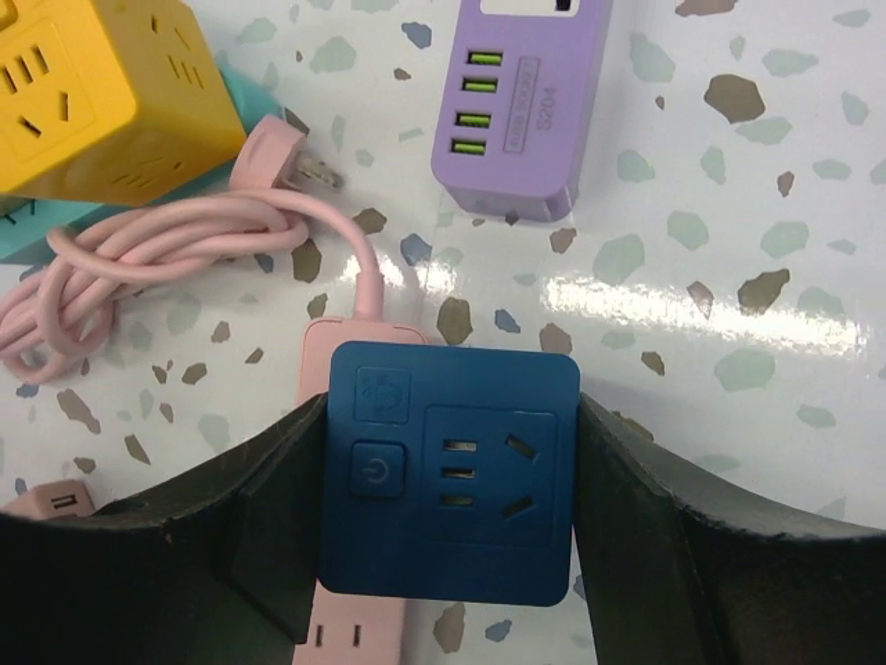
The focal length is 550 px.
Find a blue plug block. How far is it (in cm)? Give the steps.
Position in the image: (447, 488)
Endpoints: (442, 599), (457, 348)
Apparent size = √((457 − 442)² + (599 − 348)²) = 251 px
Physical size ≈ 5.6 cm
Distance from the camera = focal length × physical size ÷ apparent size = 550 × 5.6 ÷ 251 = 12.3 cm
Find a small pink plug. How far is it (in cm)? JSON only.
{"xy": [65, 498], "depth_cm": 24.6}
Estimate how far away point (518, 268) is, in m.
0.21
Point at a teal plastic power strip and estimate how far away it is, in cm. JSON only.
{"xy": [25, 227], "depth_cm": 23.4}
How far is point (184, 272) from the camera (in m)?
0.21
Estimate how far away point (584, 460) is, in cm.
12.0
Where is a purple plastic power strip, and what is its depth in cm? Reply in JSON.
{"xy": [523, 72], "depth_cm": 18.2}
